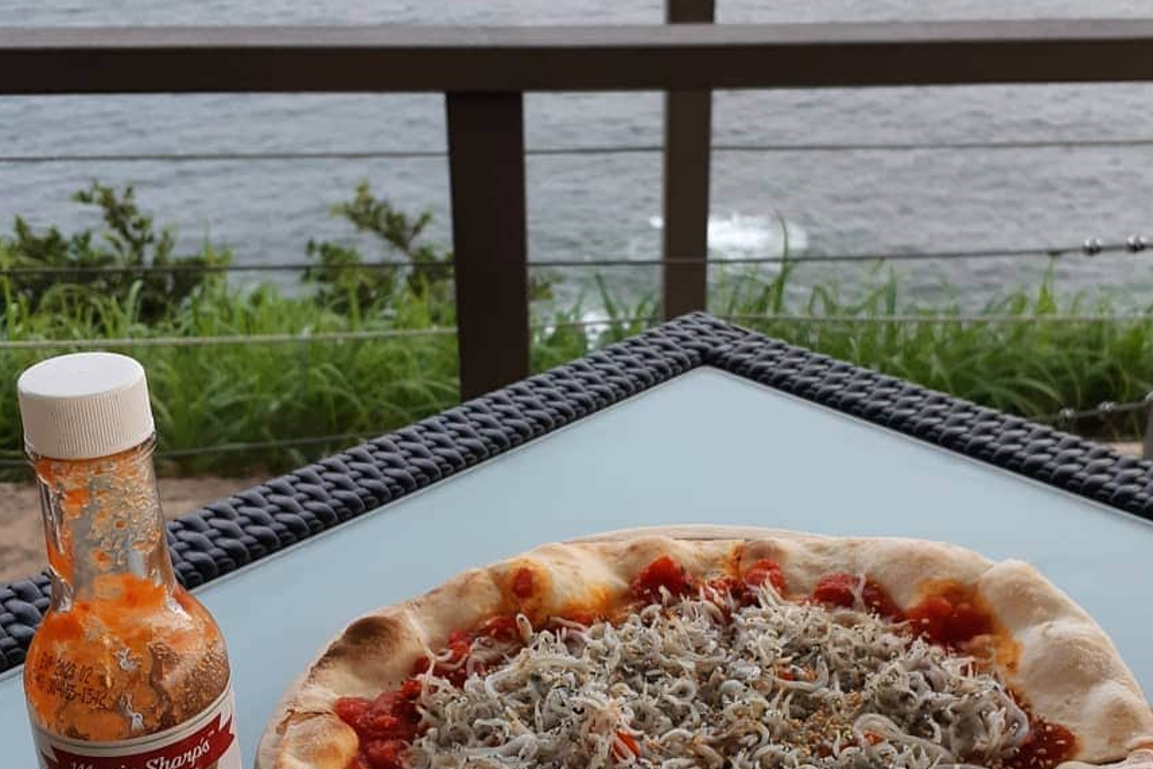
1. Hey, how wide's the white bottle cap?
2.9 centimetres
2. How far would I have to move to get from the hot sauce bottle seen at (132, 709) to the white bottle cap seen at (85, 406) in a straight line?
8.1 centimetres
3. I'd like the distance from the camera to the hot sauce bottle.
55.6 centimetres
